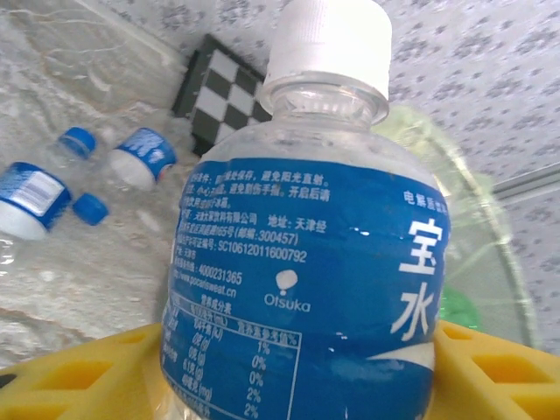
Is the distance from the camera to the surface at <368, 176> greater than the distance to the surface at <49, 24>?
nope
Is the distance from the camera to the surface at <386, 180> greater than the distance to the surface at <466, 61>?
nope
Is the distance from the camera to the surface at <232, 196> greater than the distance to the surface at <164, 178>?
nope
At what distance from the camera does the surface at <362, 328> appear?
5.7 cm
Distance between the surface at <466, 61> and the surface at <49, 24> please
57.1 cm
